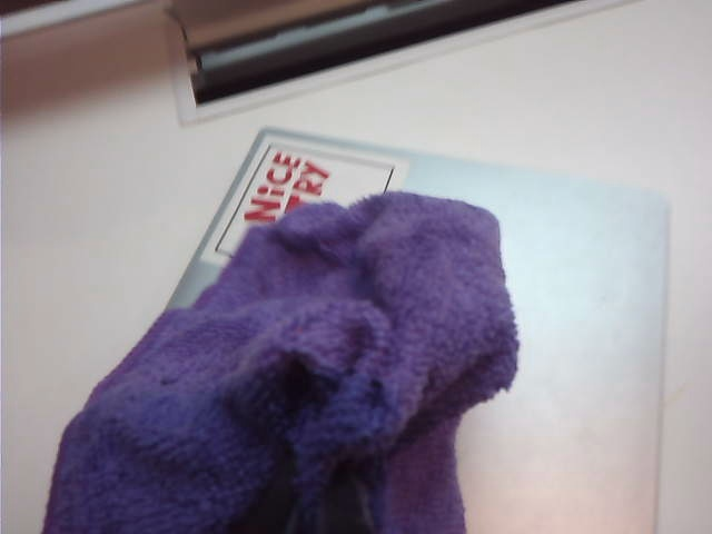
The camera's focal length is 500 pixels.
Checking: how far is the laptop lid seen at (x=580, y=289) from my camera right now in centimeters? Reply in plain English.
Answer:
I'd estimate 24.0 cm.
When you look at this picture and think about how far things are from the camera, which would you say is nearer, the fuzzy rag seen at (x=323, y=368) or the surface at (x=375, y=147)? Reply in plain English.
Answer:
The fuzzy rag seen at (x=323, y=368) is closest.
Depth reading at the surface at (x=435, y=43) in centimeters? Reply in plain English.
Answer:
Roughly 37.5 cm from the viewpoint.
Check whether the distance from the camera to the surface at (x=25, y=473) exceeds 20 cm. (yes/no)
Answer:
yes
